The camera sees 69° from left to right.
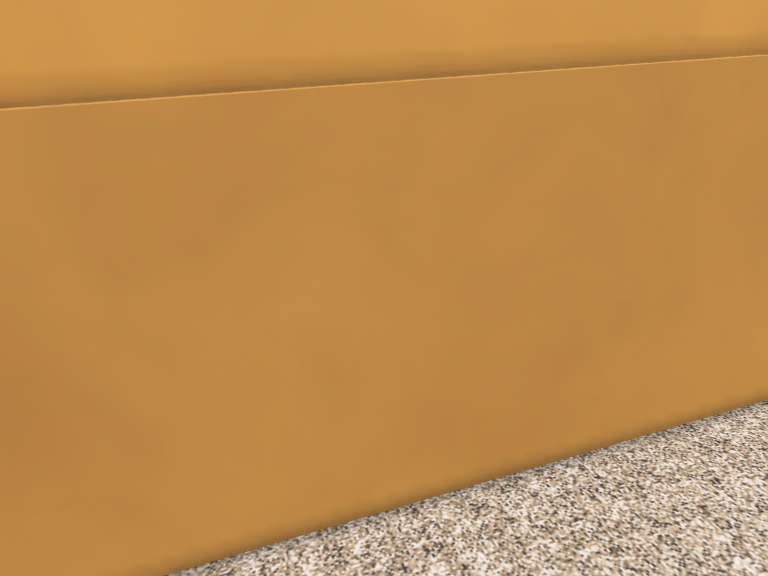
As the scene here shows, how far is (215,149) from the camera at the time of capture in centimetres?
69.2

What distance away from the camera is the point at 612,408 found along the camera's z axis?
1068 millimetres

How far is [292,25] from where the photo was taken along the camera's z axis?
710mm

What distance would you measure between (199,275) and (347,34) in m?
0.371

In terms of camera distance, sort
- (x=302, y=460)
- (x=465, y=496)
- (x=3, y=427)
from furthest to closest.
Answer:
(x=465, y=496), (x=302, y=460), (x=3, y=427)

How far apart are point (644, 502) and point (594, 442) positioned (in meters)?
0.148

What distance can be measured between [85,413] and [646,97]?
3.065 feet

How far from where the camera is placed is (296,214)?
29.57 inches

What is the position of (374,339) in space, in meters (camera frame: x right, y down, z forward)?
(-0.014, 0.078, 0.853)

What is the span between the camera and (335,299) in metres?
0.810

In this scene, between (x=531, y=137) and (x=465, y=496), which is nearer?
(x=531, y=137)

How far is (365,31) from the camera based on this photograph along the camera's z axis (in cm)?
74.0

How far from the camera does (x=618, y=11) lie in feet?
2.770

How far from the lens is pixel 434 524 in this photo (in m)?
0.940

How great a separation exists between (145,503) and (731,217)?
1.083 m

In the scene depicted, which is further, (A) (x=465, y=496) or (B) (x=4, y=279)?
(A) (x=465, y=496)

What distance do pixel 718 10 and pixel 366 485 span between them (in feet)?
3.158

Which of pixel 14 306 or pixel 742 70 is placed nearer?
pixel 14 306

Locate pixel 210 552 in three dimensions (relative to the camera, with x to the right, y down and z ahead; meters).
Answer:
(-0.275, 0.419, 0.887)

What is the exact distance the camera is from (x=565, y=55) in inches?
33.10

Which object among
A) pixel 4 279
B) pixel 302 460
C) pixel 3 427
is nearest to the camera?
pixel 4 279

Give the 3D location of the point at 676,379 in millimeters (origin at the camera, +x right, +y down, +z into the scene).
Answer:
(573, 179, 1098)

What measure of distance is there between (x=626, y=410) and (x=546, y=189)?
1.631 ft
